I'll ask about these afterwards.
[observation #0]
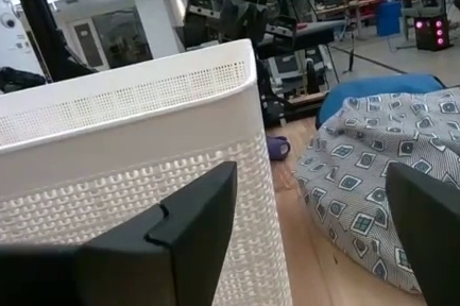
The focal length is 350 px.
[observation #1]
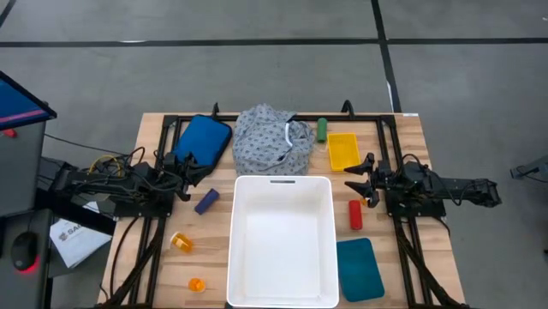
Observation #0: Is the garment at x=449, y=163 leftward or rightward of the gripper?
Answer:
right
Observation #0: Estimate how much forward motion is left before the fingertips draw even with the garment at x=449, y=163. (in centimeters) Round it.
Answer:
16
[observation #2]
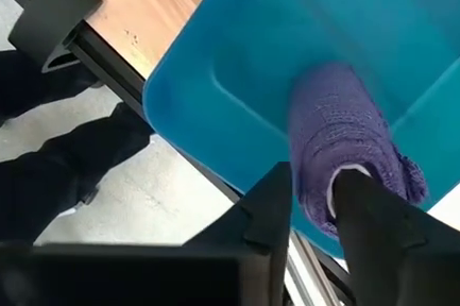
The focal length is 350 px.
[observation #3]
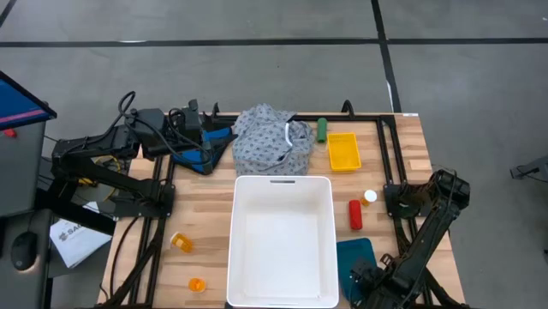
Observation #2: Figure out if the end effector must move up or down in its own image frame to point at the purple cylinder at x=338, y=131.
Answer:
up
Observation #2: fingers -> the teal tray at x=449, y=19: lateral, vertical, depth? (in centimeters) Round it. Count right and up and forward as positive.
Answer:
[8, 4, 9]
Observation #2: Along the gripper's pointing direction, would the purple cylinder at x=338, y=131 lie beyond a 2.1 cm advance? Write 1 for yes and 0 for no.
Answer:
0
